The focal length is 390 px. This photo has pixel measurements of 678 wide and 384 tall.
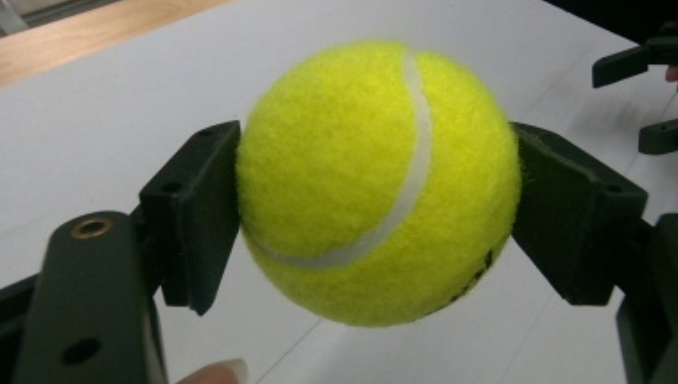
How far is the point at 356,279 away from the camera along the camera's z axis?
0.082 metres

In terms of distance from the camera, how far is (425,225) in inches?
3.04

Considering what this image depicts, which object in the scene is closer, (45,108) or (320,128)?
(320,128)

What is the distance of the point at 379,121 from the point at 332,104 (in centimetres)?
1.1

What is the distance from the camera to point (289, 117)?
8.5 centimetres

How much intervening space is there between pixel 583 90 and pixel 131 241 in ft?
1.404

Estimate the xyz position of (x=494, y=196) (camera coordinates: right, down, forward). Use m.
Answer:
(0.033, 0.001, 0.082)

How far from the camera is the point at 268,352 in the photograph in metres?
0.207

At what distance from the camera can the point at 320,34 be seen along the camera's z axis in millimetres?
384

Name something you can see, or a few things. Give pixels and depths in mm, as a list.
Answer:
- tennis ball (379,183): 77 mm

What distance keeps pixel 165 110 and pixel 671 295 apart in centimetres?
31.8

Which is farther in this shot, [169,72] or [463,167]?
[169,72]

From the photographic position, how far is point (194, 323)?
212 mm

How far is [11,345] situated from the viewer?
67 millimetres

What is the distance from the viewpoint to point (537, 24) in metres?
0.441

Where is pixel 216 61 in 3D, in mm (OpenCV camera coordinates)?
(-109, -116, 345)

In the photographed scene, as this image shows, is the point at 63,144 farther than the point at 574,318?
Yes
